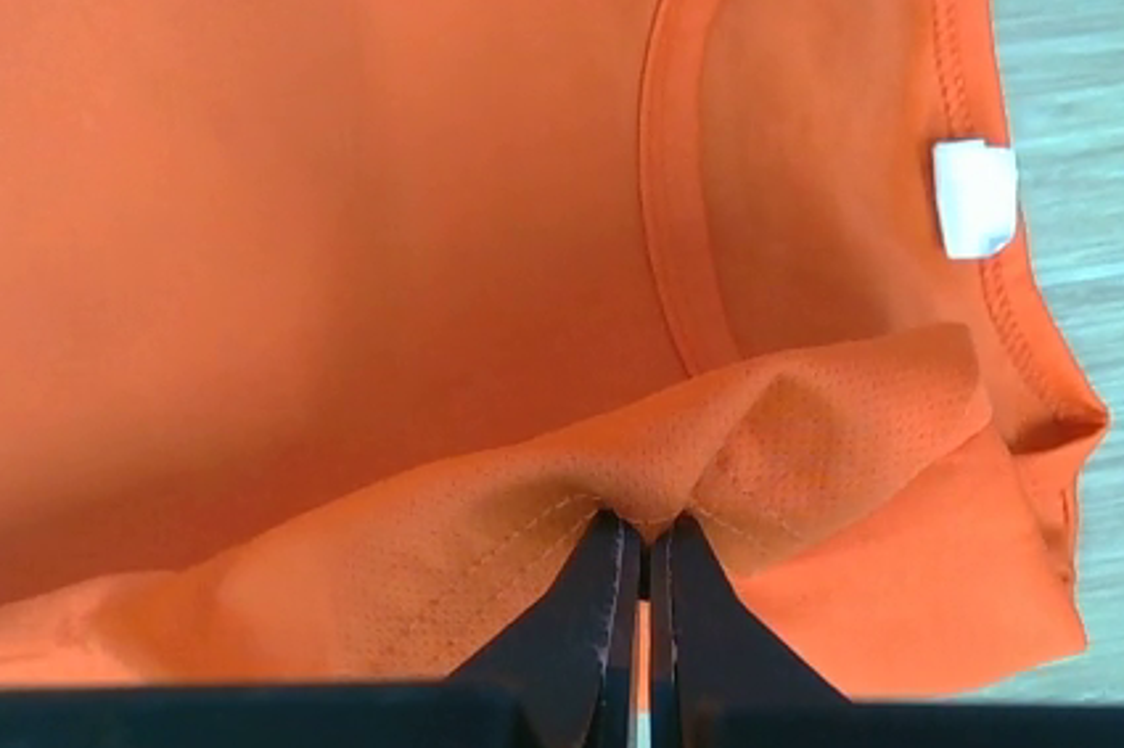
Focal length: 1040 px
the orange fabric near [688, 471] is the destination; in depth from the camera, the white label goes closer
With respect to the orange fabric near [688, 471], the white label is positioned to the right in the frame.
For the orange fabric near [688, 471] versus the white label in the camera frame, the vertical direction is down.
